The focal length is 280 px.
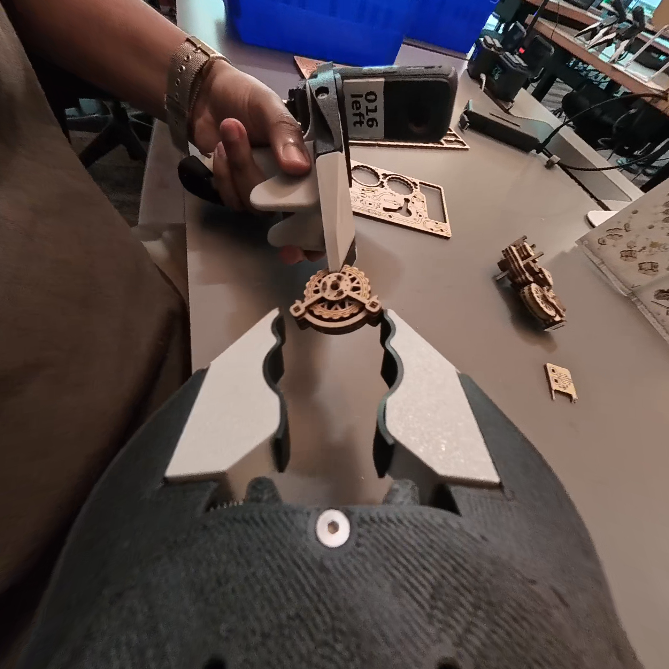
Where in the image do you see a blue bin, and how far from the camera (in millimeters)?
[325, 25], 430 millimeters

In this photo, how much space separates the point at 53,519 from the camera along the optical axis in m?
0.119

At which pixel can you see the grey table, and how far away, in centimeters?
(452,325), 23.7 centimeters

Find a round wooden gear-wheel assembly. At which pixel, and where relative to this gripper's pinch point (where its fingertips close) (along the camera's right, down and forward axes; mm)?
(335, 302), offset (0, -1, -15)

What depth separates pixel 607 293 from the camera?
0.316m

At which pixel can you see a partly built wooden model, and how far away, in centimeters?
(528,286), 25.0 centimeters

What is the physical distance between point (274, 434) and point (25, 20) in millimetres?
349

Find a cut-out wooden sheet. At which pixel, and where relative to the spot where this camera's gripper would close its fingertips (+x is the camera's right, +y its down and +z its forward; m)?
[401,202], offset (0.074, -0.129, 0.154)

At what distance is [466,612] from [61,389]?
17.3cm

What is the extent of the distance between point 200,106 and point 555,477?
289mm

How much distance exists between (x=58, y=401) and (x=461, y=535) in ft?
0.554

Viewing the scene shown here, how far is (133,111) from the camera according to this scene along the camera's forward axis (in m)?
1.252

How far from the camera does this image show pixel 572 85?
152.7 cm

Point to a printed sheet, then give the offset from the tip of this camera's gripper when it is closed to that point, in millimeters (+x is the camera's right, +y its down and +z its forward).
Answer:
[637,253], offset (333, -75, 156)

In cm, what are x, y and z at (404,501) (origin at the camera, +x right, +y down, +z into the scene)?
(1.4, 3.4, 5.7)

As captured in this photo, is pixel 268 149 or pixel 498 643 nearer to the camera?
pixel 498 643

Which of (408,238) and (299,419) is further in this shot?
(408,238)

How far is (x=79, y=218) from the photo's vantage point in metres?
0.163

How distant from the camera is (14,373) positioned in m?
0.119

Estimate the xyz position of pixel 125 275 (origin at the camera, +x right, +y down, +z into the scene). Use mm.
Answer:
(-136, -38, 183)

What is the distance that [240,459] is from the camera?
0.065 metres

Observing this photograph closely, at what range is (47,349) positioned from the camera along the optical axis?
0.433 feet

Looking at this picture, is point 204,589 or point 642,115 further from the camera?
point 642,115
